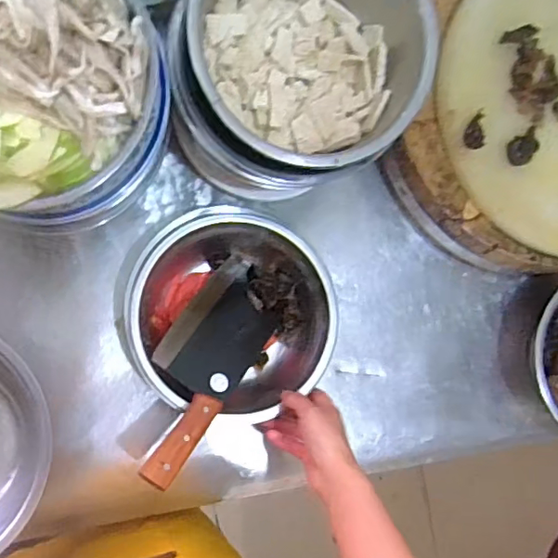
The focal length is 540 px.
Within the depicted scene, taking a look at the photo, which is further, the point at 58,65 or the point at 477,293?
the point at 477,293

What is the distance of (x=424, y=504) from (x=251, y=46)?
1.406 meters

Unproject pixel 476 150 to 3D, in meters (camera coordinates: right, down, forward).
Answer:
(0.213, -0.133, 0.683)

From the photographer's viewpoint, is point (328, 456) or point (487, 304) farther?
point (487, 304)

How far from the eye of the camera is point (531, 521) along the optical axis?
67.21 inches

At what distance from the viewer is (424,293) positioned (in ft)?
2.475

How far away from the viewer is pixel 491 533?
68.50 inches

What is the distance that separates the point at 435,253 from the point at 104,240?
0.427m

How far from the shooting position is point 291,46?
0.638 metres

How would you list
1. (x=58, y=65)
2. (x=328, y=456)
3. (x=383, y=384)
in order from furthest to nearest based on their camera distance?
(x=383, y=384) → (x=328, y=456) → (x=58, y=65)

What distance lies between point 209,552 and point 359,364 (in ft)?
0.997

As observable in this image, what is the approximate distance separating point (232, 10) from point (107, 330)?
363 mm

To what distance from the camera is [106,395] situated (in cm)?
62.4

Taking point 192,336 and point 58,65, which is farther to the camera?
point 192,336

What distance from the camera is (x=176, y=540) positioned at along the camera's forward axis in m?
0.562

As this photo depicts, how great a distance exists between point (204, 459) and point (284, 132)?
0.392 m

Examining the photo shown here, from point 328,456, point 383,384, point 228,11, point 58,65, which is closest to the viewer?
point 58,65

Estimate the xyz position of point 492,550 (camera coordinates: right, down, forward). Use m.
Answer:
(0.674, 0.875, 1.727)

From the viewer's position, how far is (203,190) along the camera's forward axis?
0.694 meters

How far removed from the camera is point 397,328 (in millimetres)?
738

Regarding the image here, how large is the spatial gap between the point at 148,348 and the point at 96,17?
31.4 centimetres

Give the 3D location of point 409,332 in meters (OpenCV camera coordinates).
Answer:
(0.166, 0.078, 0.742)

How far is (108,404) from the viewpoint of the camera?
0.623 m
